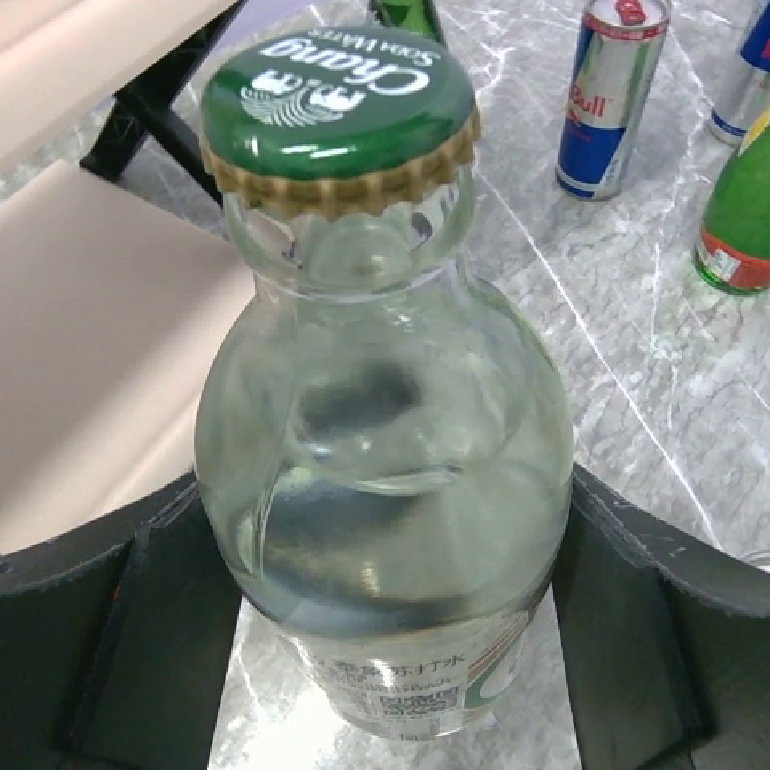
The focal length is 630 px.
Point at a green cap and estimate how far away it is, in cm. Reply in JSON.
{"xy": [332, 121], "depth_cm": 6.3}
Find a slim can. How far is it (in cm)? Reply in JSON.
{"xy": [621, 36], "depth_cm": 36.8}
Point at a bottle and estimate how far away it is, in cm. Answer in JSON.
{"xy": [387, 433], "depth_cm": 8.7}
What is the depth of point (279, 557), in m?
0.094
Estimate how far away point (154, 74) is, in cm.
35.4
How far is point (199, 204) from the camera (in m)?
0.486
